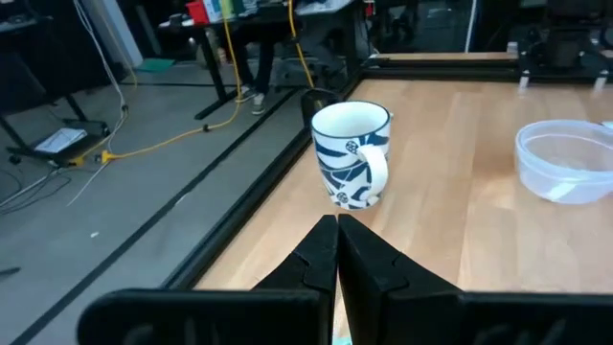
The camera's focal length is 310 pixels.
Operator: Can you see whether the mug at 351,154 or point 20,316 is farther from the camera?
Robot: Point 20,316.
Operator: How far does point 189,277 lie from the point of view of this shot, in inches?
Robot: Approx. 12.3 inches.
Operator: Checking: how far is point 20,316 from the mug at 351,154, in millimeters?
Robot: Approx. 1873 millimeters.
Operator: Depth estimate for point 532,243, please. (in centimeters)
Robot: Approx. 29.9 centimeters.
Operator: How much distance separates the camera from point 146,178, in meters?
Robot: Approx. 2.206 meters.
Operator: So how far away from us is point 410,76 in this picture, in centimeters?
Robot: Approx. 66.7 centimeters.
